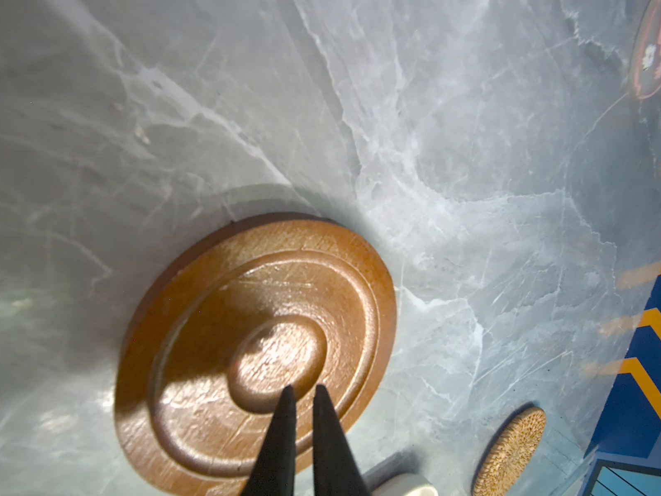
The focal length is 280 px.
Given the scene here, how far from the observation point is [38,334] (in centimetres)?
6.9

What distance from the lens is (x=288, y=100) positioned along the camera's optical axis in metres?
0.088

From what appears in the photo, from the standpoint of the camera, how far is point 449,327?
177mm

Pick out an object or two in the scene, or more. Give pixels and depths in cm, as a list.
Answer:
- brown wooden coaster [257,343]: 9.6 cm

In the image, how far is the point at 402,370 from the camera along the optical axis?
0.165m

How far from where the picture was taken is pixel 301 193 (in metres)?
0.100

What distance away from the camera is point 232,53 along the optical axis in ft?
0.249

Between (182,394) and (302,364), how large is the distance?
0.043 meters

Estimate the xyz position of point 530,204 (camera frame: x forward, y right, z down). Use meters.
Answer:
(0.185, 0.123, -0.026)

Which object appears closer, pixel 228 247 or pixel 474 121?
pixel 228 247

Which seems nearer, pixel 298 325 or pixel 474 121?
pixel 298 325

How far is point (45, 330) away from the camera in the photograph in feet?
0.230

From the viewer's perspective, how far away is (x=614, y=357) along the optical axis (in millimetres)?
410

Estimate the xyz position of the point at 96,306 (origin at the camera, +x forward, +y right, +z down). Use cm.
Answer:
(7.5, -6.8, 1.6)

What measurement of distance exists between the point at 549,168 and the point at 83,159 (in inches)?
9.11

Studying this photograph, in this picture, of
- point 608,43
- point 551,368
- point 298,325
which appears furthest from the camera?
point 551,368

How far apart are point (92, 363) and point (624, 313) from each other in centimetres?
51.3

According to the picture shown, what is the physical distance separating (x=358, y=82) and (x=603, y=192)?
24.4 cm
